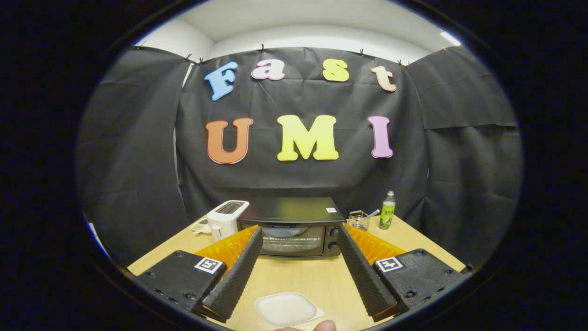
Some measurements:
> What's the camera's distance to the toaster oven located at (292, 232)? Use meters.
I'd say 0.395 meters.
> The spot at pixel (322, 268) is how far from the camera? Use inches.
I'd say 14.5 inches.
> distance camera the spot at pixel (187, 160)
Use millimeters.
It's about 819 millimeters away.
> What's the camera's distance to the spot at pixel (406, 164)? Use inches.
About 31.1 inches from the camera.
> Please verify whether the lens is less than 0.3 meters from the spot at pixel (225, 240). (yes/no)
yes
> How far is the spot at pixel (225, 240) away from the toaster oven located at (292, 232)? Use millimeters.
Somewhere around 332 millimeters.
